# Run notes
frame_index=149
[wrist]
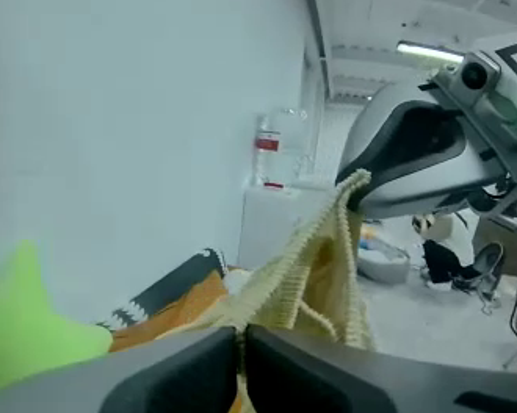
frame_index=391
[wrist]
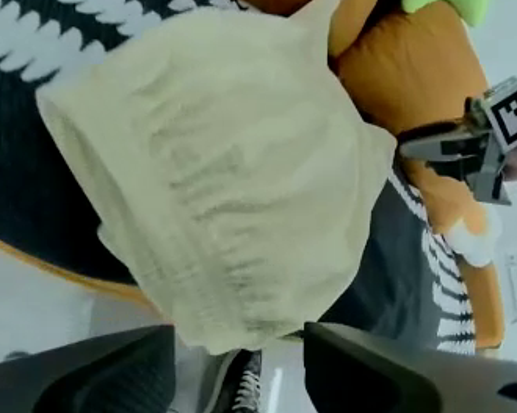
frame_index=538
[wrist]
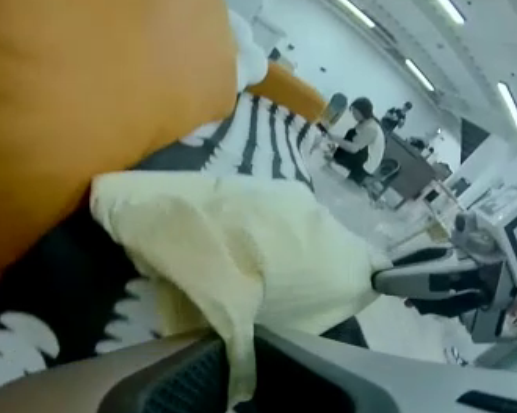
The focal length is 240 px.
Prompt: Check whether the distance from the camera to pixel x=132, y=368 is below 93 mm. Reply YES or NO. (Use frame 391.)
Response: YES

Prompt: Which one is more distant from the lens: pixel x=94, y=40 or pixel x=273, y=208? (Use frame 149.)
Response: Looks like pixel x=273, y=208.

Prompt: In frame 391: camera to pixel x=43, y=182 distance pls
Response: Estimated at 88 mm.

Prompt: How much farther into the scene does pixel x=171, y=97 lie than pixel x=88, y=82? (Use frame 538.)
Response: Pixel x=171, y=97 sits 105 mm further back.

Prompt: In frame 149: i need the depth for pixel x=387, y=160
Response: Pixel x=387, y=160 sits about 141 mm away.

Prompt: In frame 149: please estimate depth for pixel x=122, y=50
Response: 452 mm.

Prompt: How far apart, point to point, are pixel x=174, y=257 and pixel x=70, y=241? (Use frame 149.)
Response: About 421 mm apart.

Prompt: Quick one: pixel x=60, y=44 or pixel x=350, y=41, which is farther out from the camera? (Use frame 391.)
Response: Pixel x=350, y=41 is farther.

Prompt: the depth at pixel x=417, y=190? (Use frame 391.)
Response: 500 mm, roughly.

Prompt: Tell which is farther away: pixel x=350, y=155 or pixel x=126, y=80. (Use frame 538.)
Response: That would be pixel x=350, y=155.

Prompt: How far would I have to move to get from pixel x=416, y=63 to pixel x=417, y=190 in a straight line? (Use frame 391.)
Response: About 275 mm, straight-line.

